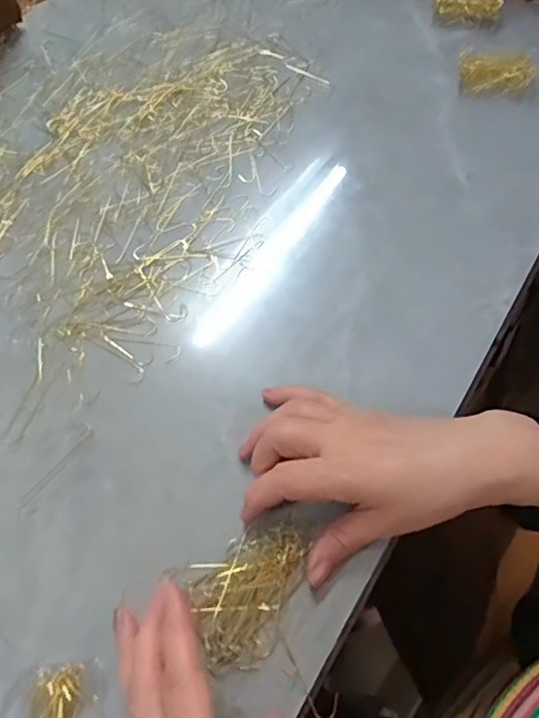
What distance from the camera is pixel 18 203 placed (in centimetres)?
51.0

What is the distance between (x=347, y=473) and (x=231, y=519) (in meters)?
0.090

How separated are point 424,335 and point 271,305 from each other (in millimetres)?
119

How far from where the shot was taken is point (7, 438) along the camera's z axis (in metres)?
0.415

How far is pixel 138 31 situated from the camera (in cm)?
62.0

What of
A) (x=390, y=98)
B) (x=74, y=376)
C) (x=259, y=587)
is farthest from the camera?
(x=390, y=98)

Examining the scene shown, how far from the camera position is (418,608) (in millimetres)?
544

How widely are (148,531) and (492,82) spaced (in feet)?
1.654

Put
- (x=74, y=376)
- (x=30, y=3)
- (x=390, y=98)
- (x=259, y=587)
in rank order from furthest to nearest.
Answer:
1. (x=30, y=3)
2. (x=390, y=98)
3. (x=74, y=376)
4. (x=259, y=587)

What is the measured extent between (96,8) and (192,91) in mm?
196

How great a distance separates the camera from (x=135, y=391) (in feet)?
1.384

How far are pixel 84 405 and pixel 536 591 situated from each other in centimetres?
38.1

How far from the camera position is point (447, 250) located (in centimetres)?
47.7

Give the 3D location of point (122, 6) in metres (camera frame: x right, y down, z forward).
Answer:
(-0.169, -0.405, 0.645)

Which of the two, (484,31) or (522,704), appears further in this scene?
(484,31)

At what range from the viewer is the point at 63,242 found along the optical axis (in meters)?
0.487

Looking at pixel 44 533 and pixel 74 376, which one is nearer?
pixel 44 533

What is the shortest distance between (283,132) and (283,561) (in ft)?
1.238

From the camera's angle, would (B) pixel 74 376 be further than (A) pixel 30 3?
No

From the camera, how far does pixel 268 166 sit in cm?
51.6

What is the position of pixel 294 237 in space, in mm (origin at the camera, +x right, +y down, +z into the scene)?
(21, -101, 476)

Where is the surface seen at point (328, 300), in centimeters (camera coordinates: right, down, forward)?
(4.6, -4.6, 45.0)

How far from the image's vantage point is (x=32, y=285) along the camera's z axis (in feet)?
1.541
